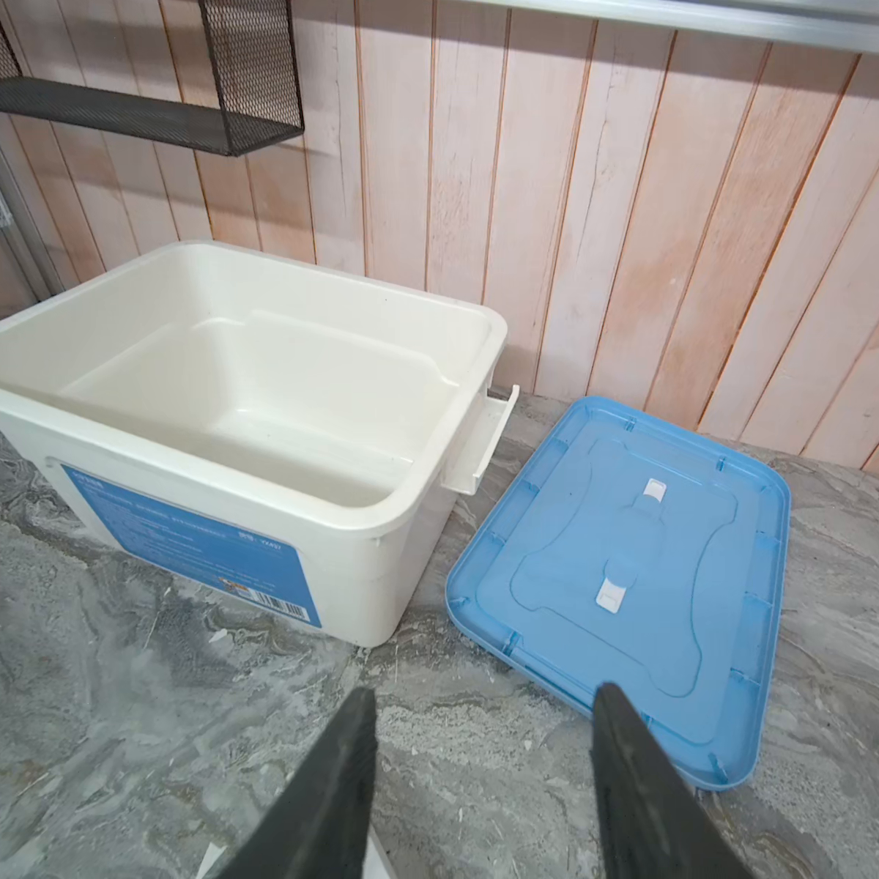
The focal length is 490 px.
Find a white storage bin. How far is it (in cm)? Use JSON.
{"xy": [250, 410], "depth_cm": 53.6}
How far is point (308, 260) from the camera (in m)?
0.602
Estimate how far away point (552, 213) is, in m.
0.503
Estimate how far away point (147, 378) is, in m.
0.442
